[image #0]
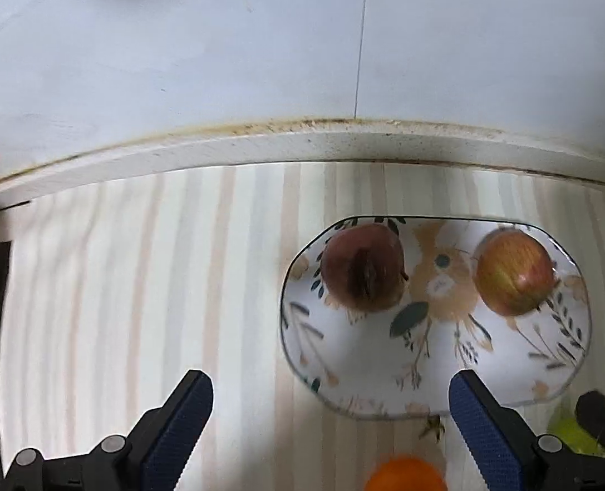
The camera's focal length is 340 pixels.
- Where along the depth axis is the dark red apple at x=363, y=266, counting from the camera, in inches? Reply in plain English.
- That's 8.4 in.
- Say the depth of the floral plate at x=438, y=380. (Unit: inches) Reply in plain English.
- Looks like 9.2 in.
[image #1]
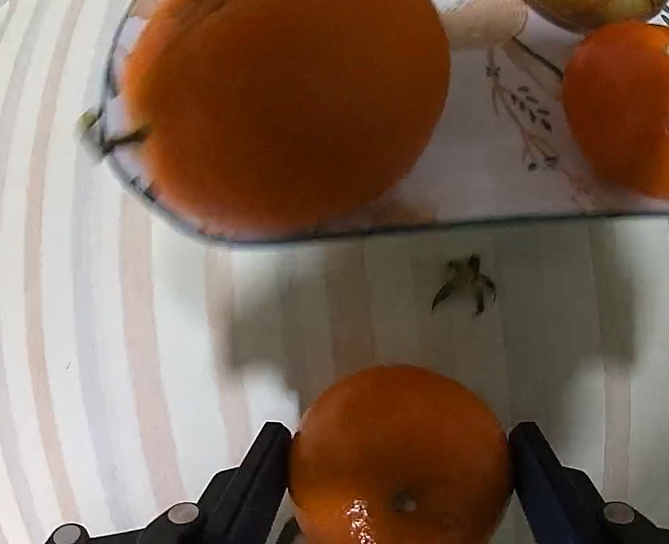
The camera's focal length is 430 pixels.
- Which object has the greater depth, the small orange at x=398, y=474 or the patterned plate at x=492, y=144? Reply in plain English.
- The patterned plate is the more distant one.
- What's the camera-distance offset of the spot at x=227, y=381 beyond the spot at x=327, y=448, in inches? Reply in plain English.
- The spot at x=227, y=381 sits 1.9 in further back.
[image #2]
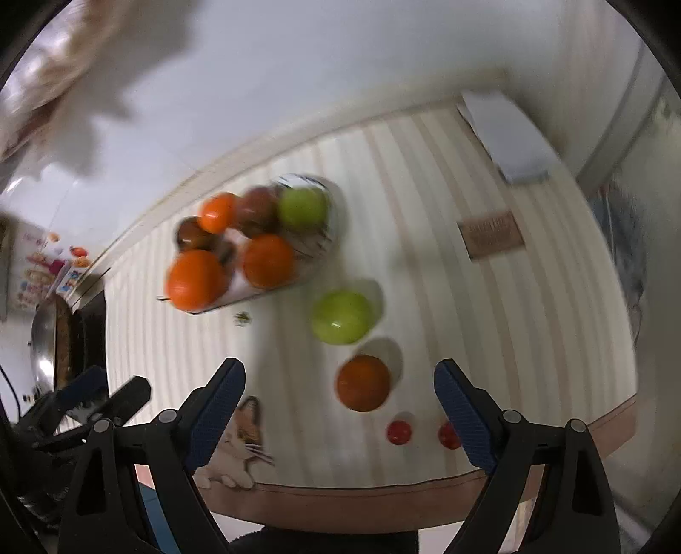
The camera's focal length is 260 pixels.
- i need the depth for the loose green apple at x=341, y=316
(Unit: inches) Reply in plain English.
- It's roughly 9.6 in from the lens.
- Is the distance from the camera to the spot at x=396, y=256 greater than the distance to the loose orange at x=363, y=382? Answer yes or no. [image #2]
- yes
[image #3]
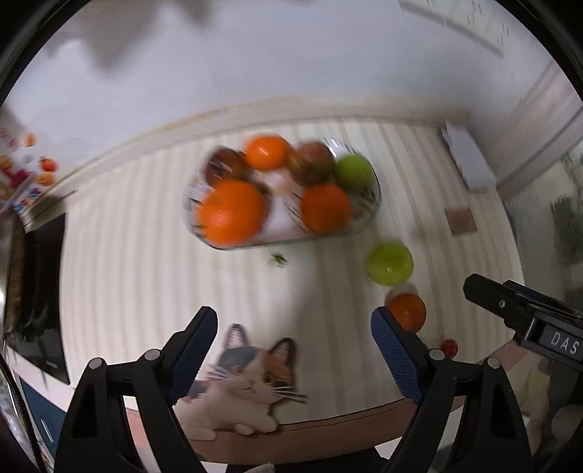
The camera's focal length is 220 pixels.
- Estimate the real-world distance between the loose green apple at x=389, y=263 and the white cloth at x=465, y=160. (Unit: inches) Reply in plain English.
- 11.9 in or so.
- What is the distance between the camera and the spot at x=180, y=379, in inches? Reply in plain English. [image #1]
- Looks like 5.6 in.
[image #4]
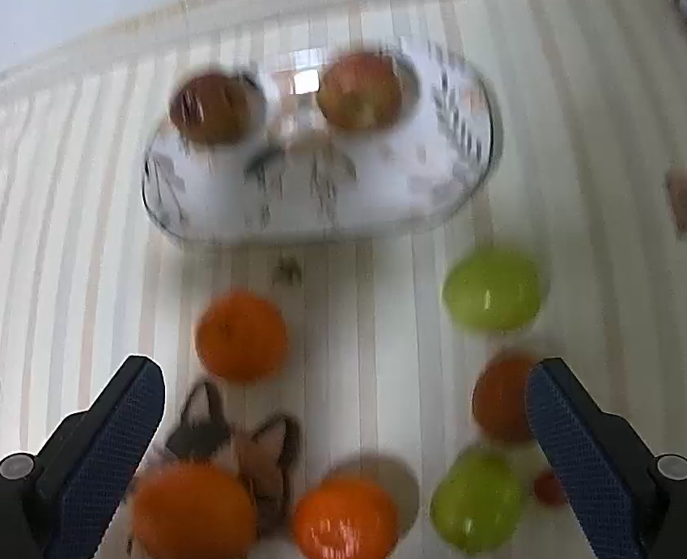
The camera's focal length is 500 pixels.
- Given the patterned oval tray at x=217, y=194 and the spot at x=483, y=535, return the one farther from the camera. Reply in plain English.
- The patterned oval tray at x=217, y=194 is further away.
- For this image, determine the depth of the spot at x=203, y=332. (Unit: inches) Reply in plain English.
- I'd estimate 12.1 in.
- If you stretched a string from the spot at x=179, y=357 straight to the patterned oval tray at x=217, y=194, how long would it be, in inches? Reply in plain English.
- That's roughly 5.0 in.
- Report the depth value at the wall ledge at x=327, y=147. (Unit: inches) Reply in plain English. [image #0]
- Maybe 12.0 in.
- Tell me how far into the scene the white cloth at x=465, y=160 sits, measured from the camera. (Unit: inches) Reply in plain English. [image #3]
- Roughly 12.5 in from the viewpoint.
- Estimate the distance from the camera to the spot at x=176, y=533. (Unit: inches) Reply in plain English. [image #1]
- 2.5 in, roughly.
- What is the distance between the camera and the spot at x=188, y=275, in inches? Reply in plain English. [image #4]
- Estimated at 14.6 in.
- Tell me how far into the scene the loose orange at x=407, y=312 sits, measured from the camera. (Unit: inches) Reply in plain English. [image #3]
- It's 8.8 in away.
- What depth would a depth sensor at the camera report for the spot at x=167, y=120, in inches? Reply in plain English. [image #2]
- 9.7 in from the camera.
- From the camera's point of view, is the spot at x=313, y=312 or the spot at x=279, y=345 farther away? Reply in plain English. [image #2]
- The spot at x=279, y=345 is deeper.
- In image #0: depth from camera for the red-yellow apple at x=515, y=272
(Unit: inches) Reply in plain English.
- Approximately 8.0 in.
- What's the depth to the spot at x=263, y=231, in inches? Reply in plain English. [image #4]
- I'd say 14.0 in.
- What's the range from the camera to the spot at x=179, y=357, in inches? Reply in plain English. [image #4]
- Approximately 14.0 in.
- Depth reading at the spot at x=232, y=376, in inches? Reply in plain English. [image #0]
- Its depth is about 10.1 in.
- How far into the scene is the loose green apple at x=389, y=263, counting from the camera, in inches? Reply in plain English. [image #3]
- I'd say 9.5 in.
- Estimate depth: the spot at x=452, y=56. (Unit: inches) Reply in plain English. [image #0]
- Roughly 8.1 in from the viewpoint.
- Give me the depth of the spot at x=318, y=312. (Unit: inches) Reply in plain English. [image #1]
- The camera is 5.5 in from the spot at x=318, y=312.
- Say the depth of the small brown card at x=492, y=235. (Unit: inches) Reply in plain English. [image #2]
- Somewhere near 10.0 in.
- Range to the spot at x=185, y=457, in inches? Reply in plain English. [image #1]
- I'd say 5.5 in.
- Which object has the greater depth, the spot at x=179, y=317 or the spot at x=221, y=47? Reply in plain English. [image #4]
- The spot at x=221, y=47, by depth.
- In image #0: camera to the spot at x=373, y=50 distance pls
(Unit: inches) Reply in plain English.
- The spot at x=373, y=50 sits about 8.3 in away.
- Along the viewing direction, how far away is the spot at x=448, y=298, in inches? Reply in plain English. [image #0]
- Around 10.1 in.
